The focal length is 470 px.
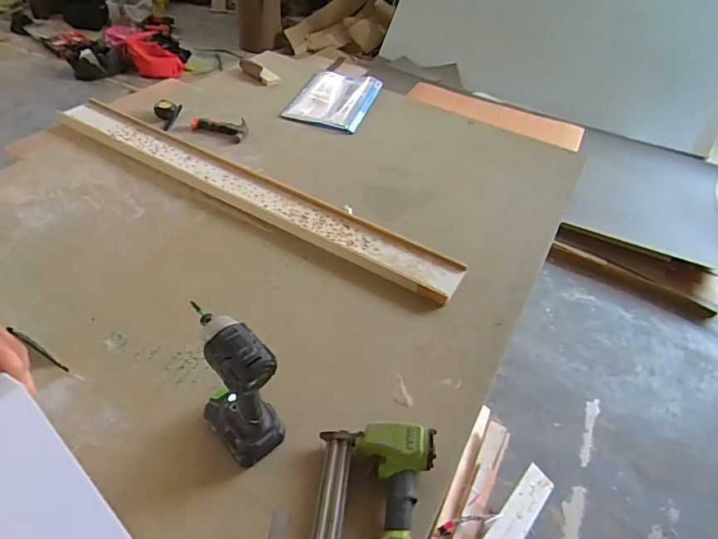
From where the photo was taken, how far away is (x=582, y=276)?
2243mm

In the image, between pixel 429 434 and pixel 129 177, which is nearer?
pixel 429 434

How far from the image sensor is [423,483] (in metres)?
0.711

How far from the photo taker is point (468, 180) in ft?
4.070

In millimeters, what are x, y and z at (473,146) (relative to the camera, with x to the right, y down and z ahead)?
(333, -357, 1363)

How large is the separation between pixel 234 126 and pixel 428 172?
21.72 inches

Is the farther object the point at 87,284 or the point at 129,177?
the point at 129,177

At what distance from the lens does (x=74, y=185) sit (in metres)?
1.084

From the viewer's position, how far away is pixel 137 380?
0.773 meters

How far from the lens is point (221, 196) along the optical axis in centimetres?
110.9

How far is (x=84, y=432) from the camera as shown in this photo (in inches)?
28.01

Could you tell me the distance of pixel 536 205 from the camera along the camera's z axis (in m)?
1.171

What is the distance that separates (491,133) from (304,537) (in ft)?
4.009

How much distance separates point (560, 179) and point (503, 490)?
0.981 meters

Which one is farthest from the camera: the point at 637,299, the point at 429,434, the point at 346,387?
the point at 637,299

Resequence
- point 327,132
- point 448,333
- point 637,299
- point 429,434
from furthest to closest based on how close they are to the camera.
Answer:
point 637,299, point 327,132, point 448,333, point 429,434

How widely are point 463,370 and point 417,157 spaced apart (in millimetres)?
671

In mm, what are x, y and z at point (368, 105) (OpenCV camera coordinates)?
(30, -513, 1472)

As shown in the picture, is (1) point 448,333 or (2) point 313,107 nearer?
(1) point 448,333

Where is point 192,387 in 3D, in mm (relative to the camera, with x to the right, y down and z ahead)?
(-272, 193, 768)

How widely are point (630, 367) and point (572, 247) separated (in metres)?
0.677

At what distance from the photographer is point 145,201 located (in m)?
1.080

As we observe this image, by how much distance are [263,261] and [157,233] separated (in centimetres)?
24.3
